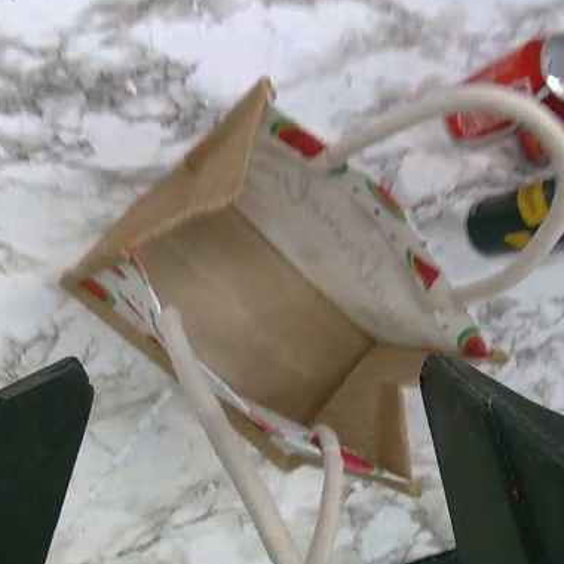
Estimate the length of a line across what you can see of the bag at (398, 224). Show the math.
Physical span: about 18.4 cm
Opposite edges: (202, 421), (526, 97)
Span in the image = sqrt((526 - 202)^2 + (421 - 97)^2) = 458 px
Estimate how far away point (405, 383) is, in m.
0.338
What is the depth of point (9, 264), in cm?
38.6
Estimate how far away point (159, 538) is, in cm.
41.3
